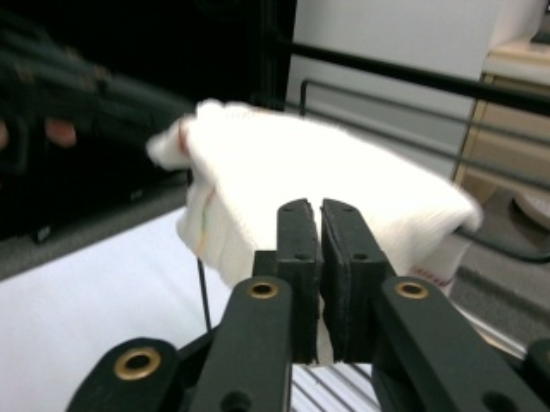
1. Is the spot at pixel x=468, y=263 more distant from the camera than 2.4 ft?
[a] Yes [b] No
[a] Yes
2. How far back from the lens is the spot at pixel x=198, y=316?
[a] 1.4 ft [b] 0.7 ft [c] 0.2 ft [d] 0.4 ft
[a] 1.4 ft
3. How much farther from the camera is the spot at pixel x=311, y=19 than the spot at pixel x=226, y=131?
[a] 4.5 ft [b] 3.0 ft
[a] 4.5 ft
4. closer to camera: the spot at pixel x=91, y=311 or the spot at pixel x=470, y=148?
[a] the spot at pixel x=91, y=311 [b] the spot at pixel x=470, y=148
[a] the spot at pixel x=91, y=311
